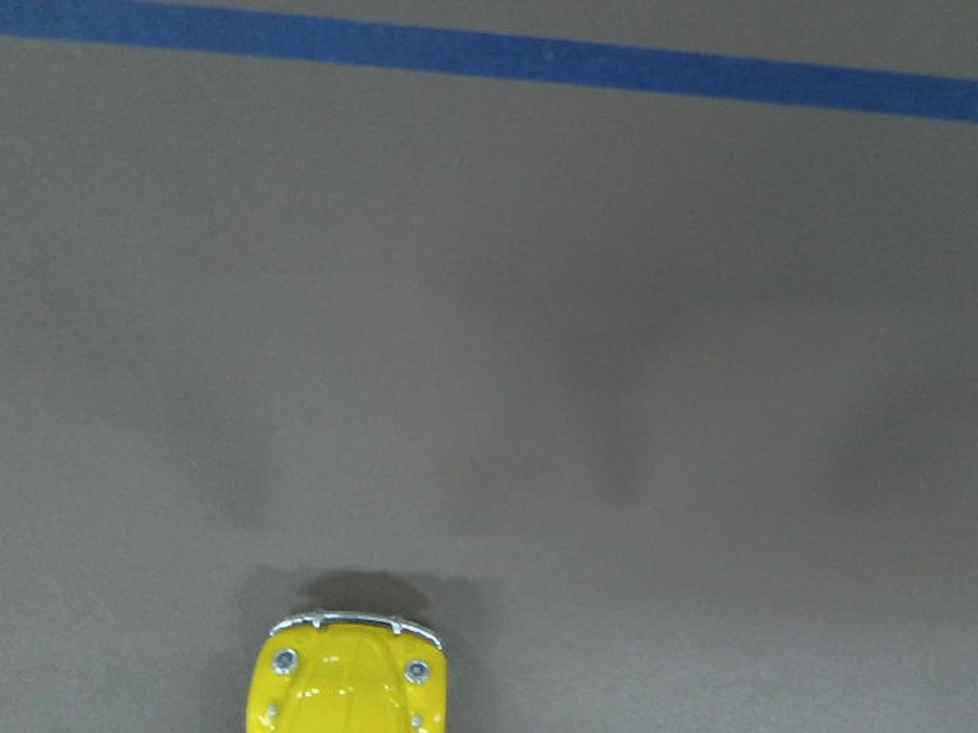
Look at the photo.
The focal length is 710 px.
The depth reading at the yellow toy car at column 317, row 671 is 16.7 cm.
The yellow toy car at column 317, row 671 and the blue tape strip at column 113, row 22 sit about 15.9 cm from each other.
